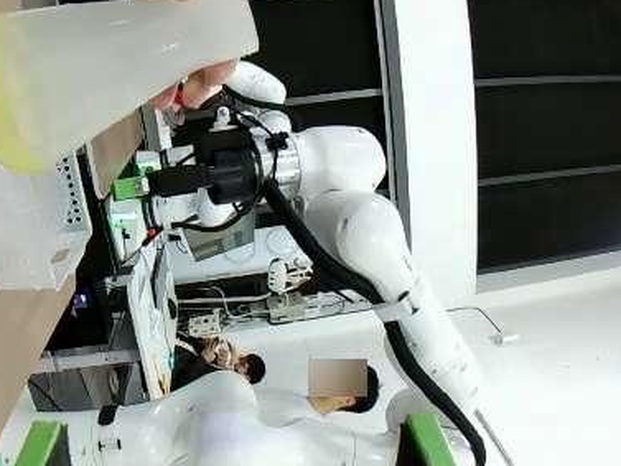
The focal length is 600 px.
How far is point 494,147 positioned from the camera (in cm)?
485.9

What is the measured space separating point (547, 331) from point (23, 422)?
4.440 meters

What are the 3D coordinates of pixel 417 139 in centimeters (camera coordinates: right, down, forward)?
(86.5, -75.2, 470.2)

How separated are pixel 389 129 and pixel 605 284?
2.455m

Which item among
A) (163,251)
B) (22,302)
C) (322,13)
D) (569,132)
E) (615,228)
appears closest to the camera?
(22,302)

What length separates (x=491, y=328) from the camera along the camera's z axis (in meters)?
4.678

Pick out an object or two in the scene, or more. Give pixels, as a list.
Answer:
- flask (111, 58)

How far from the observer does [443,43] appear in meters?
4.422

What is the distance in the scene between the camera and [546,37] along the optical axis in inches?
178.17

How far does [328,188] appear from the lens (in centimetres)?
73.6

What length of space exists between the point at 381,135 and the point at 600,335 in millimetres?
2428

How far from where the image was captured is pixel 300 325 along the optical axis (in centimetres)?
520.9

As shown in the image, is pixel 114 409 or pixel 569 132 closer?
pixel 114 409

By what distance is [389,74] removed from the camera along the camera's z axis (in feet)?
15.281

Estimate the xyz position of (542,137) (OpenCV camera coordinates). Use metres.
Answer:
(2.021, -0.833, 4.870)

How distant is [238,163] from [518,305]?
472.9 centimetres

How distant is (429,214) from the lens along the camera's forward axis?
195.88 inches

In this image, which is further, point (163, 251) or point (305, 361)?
point (305, 361)
